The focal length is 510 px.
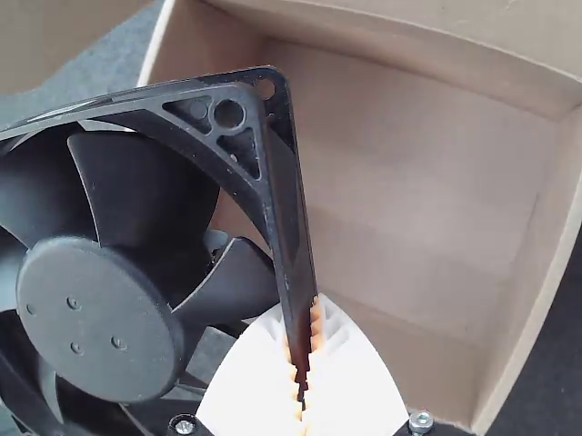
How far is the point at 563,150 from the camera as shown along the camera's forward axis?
6.99 inches

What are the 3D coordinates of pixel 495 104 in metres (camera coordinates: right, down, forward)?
(0.097, -0.061, 0.222)

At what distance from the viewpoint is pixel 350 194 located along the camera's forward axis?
0.829 ft

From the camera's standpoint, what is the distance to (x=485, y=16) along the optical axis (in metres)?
0.133

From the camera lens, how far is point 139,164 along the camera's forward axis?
12.2cm

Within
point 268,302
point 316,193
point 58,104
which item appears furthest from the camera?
point 58,104

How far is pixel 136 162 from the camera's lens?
122 mm

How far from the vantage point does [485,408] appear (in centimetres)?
15.6

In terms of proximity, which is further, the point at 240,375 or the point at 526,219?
the point at 526,219

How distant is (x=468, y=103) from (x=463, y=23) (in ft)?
0.309

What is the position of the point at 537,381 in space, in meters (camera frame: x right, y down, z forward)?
(0.127, 0.081, 0.225)

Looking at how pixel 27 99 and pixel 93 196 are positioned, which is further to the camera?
pixel 27 99

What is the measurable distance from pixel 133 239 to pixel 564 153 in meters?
0.162

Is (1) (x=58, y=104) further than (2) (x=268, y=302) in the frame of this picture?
Yes

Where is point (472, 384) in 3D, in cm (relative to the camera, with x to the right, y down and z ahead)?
(7.4, 6.6, 19.2)

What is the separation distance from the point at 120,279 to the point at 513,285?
0.554ft

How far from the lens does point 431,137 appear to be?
0.772ft

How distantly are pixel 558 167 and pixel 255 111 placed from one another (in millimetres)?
141

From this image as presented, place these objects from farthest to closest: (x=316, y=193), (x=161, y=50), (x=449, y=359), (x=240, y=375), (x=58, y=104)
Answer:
(x=58, y=104)
(x=316, y=193)
(x=449, y=359)
(x=161, y=50)
(x=240, y=375)

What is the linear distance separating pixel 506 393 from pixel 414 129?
0.138m

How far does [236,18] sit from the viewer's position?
220mm

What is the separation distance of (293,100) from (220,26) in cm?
6.3

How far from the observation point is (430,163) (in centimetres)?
23.7
